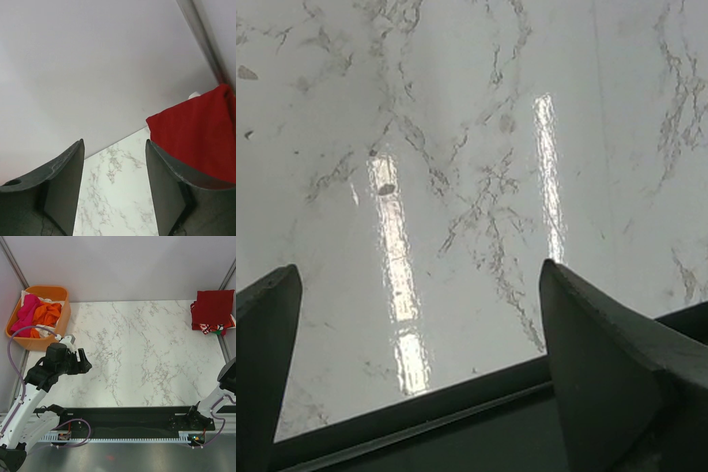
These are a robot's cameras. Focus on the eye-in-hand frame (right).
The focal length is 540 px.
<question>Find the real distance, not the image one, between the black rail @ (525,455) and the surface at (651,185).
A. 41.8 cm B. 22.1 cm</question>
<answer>B. 22.1 cm</answer>
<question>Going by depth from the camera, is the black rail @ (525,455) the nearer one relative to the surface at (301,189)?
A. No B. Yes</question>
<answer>A. No</answer>
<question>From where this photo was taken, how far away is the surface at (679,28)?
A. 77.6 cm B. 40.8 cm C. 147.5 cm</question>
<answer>B. 40.8 cm</answer>
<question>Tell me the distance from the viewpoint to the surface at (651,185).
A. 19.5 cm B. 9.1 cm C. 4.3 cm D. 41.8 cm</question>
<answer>D. 41.8 cm</answer>
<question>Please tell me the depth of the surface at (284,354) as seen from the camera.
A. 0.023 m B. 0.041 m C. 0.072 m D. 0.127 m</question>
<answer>D. 0.127 m</answer>
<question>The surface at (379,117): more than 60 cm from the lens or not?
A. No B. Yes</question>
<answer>A. No</answer>
